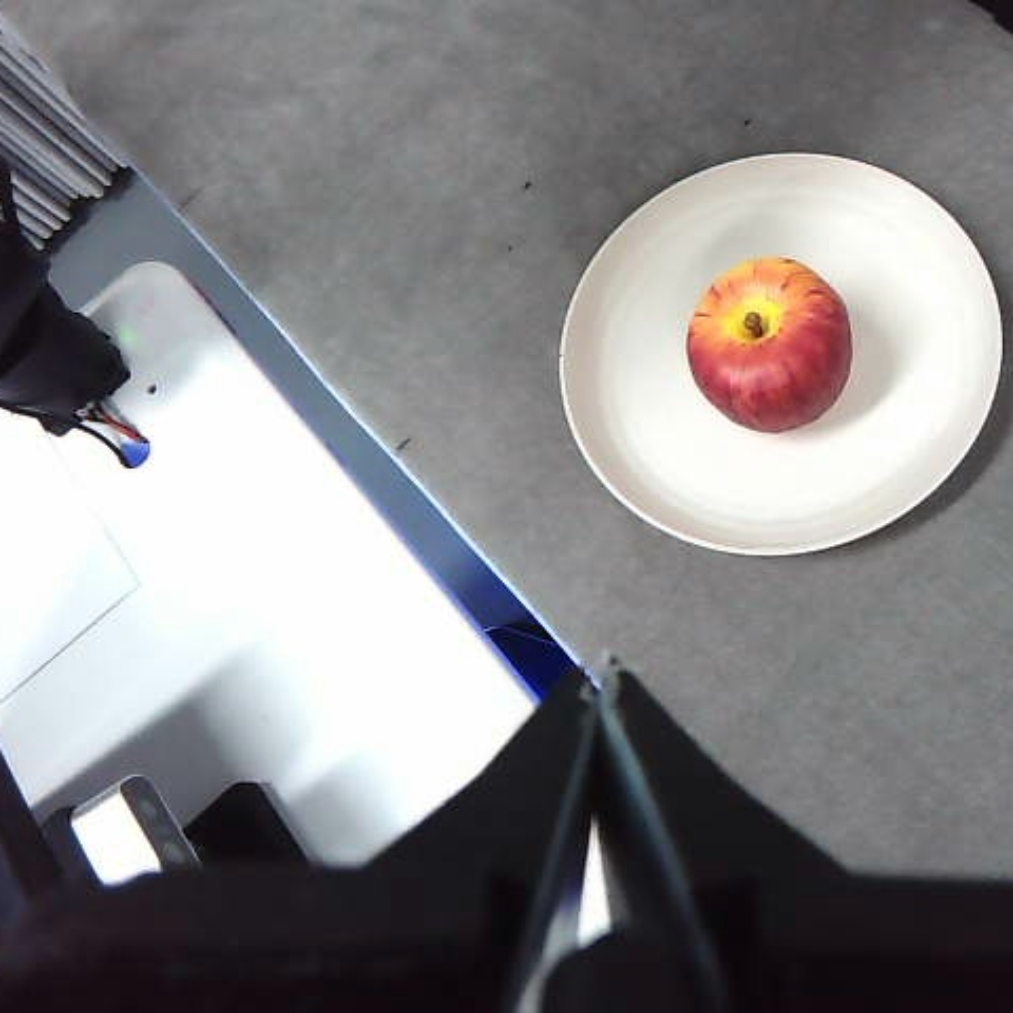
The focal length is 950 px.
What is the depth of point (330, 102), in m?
0.570
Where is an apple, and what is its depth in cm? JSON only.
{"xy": [771, 342], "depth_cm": 39.4}
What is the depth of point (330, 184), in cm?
55.2
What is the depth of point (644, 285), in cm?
48.0
